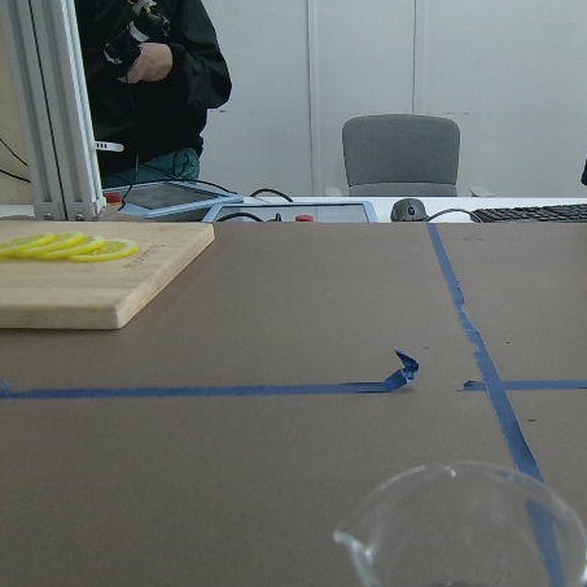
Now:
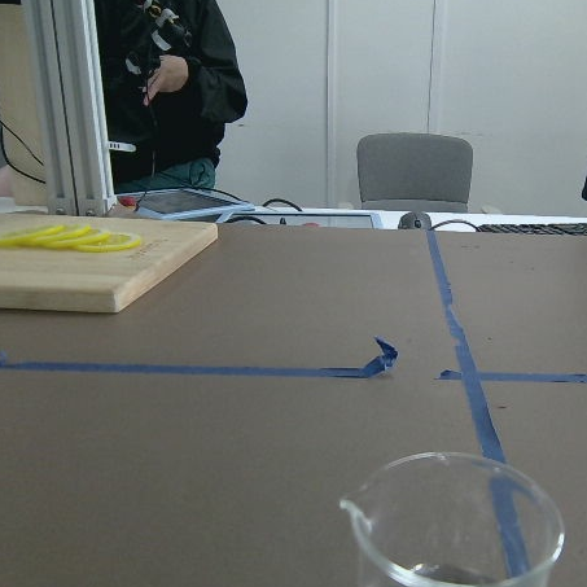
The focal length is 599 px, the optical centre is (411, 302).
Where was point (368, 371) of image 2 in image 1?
[389, 385]
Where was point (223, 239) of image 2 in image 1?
[220, 240]
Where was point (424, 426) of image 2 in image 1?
[455, 446]
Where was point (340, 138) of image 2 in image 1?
[323, 120]
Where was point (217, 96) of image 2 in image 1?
[201, 82]
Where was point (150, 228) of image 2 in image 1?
[145, 232]
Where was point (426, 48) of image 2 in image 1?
[409, 26]
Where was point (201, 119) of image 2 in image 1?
[186, 107]
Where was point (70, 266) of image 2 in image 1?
[66, 279]
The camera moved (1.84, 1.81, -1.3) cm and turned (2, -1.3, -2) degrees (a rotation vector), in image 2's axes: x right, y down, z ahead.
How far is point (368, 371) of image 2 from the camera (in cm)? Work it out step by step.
In image 1: (389, 385)
Lens distortion: small
Without the rotation = (389, 385) rotated by (-2, 1.3, 2) degrees = (399, 406)
Shift in y = 406 − 371 = 35 px
Pixels from centre = 406 − 302 = 104 px
Depth = (focal length × move down − pixels from centre × move ahead) ÷ shift = (599 × 1.81 − 104 × (-1.3)) ÷ 35 = (1084.19 − (-135.2)) ÷ 35 = 1219.39 ÷ 35 = 34.8 cm
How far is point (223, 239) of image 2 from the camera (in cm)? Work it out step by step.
In image 1: (220, 240)
Lens distortion: small
Without the rotation = (220, 240) rotated by (-2, 1.3, 2) degrees = (237, 255)
Shift in y = 255 − 239 = 16 px
Pixels from centre = 255 − 302 = -47 px
Depth = (focal length × move down − pixels from centre × move ahead) ÷ shift = (599 × 1.81 − (-47) × (-1.3)) ÷ 16 = (1084.19 − 61.1) ÷ 16 = 1023.09 ÷ 16 = 63.9 cm
